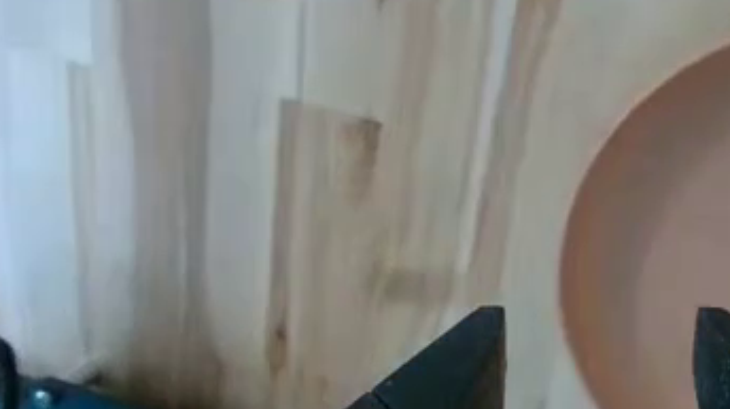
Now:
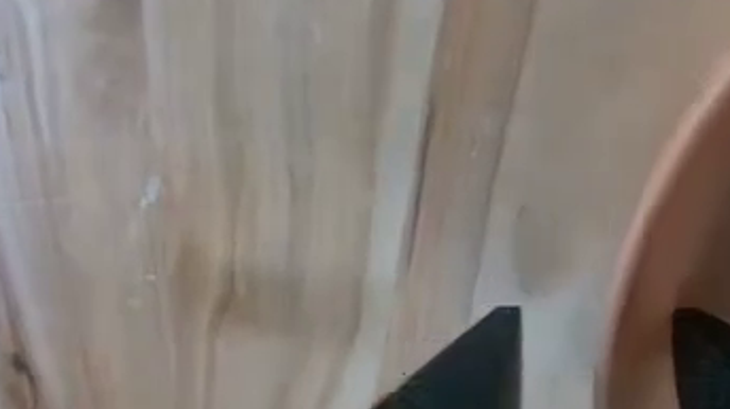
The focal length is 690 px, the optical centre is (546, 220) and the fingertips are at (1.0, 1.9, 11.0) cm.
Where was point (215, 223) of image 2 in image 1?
[390, 249]
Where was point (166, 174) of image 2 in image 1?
[373, 229]
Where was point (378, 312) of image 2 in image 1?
[459, 288]
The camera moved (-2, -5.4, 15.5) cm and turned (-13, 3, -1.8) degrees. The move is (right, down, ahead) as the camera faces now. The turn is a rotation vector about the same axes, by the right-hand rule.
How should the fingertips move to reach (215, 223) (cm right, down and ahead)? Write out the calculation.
Same point in image 1: (390, 249)
Lens distortion: small
Without the rotation = (390, 249) rotated by (13, -3, 1.8) degrees = (350, 85)
Shift in y = 85 − 223 = -138 px
Pixels from centre = 85 − 220 = -135 px
Depth = (focal length × move down − pixels from centre × move ahead) / shift = (690 × (-5.4) − (-135) × 15.5) / (-138) = (-3726 − (-2092.5)) / (-138) = -1633.5 / (-138) = 11.8 cm
Right of the camera = (x − centre x) × depth / focal length = (215 − 546) × 11.8 / 690 = -5.7 cm
Down from the camera = (y − centre y) × depth / focal length = (223 − 220) × 11.8 / 690 = 0.1 cm
Offset = (right, down, depth) − fingertips = (-5.7, 0.1, 11.8) − (1.0, 1.9, 11.0) = (-6.7, -1.8, 0.8) cm
Would the fingertips close on that exact spot? no
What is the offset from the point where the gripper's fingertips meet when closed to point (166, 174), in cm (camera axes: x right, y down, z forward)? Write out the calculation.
Same point in image 1: (373, 229)
Lens distortion: small
Without the rotation = (373, 229) rotated by (13, -3, 1.8) degrees = (331, 63)
Shift in x = 331 − 166 = 165 px
Pixels from centre = 331 − 546 = -215 px
Depth = (focal length × move right − pixels from centre × move ahead) / shift = (690 × (-2) − (-215) × 15.5) / 165 = (-1380 − (-3332.5)) / 165 = 1952.5 / 165 = 11.8 cm
Right of the camera = (x − centre x) × depth / focal length = (166 − 546) × 11.8 / 690 = -6.5 cm
Down from the camera = (y − centre y) × depth / focal length = (174 − 220) × 11.8 / 690 = -0.8 cm
Offset = (right, down, depth) − fingertips = (-6.5, -0.8, 11.8) − (1.0, 1.9, 11.0) = (-7.5, -2.7, 0.8) cm
Would the fingertips close on that exact spot? no
